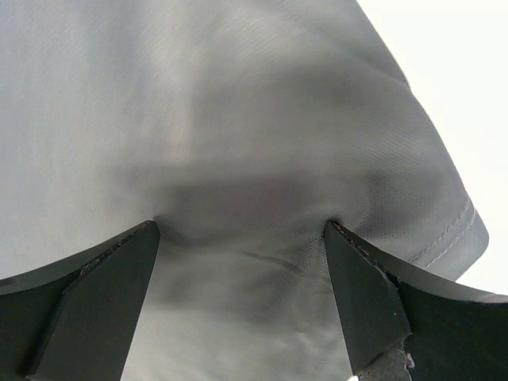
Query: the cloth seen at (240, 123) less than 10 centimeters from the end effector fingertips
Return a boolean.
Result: true
